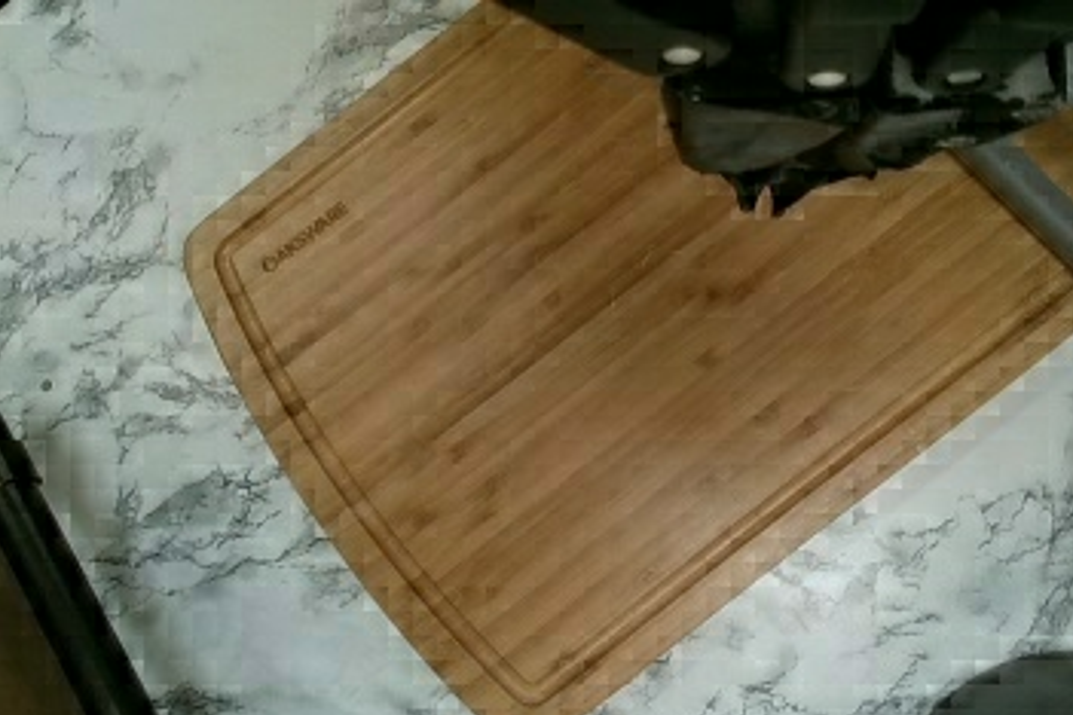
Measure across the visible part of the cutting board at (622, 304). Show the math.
Physical size ≈ 29.7 cm
Edges: (426, 54), (806, 540)
Size in the image = sqrt((806 - 426)^2 + (540 - 54)^2) = 617 px
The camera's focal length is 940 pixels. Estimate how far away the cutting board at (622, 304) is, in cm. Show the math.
Depth = focal length * physical size / size in the image = 940 * 29.7 / 617 = 45.2 cm
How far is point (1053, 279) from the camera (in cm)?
40.7
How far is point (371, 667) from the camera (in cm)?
42.7
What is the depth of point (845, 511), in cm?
41.0
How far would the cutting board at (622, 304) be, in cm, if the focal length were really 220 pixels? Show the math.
Depth = focal length * physical size / size in the image = 220 * 29.7 / 617 = 10.6 cm
